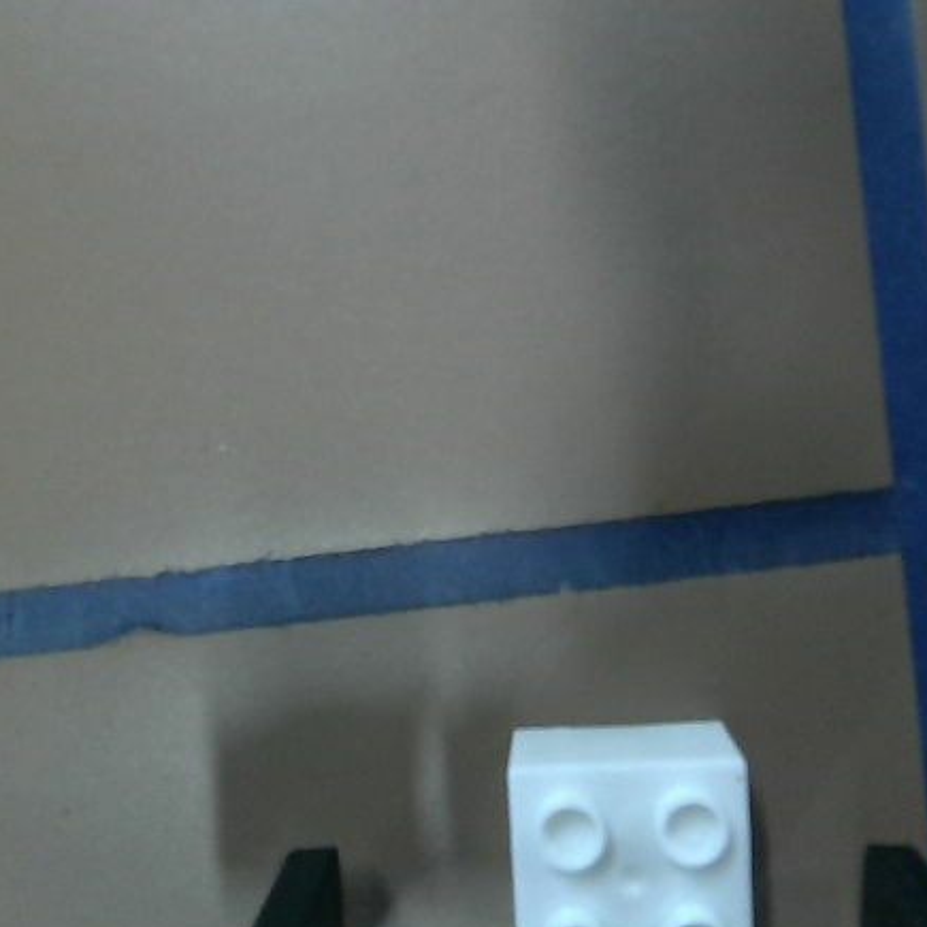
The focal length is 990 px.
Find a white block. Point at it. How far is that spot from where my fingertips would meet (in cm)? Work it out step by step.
Where the fingertips would meet: at (608, 869), depth ≈ 16.0 cm
White block: at (633, 842), depth ≈ 15.2 cm
Ahead = object depth − fingertip depth = 15.2 − 16.0 = -0.8 cm
Right of the fingertips ≈ 0.3 cm
Down from the fingertips ≈ -0.7 cm
Total distance = √(ahead² + right² + down²) = √((-0.8)² + 0.3² + (-0.7)²) = 1.1 cm
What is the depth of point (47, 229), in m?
0.168
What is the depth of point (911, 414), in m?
0.163
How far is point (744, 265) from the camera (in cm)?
16.3
